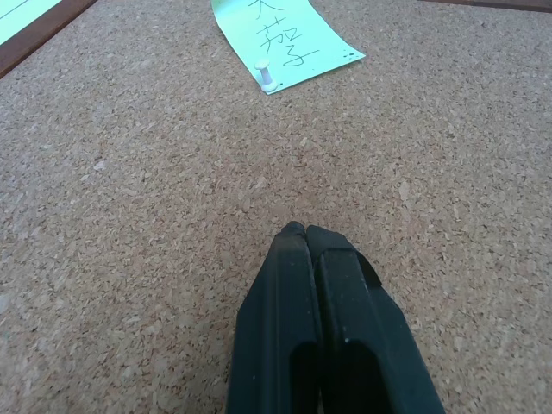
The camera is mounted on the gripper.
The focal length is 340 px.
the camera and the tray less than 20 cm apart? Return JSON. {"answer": null}
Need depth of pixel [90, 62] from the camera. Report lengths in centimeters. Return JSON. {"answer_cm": 16.6}
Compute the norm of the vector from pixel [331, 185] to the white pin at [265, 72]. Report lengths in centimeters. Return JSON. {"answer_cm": 6.2}
